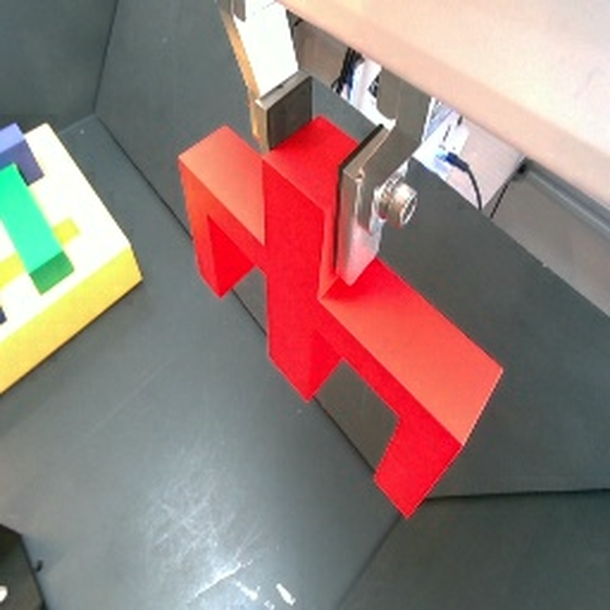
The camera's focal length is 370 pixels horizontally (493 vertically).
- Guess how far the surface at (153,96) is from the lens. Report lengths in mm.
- around 526 millimeters
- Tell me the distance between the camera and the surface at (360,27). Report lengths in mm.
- around 79 millimeters
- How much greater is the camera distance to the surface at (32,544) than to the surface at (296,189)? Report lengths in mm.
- around 212 millimeters
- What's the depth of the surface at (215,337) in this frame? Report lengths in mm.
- around 440 millimeters
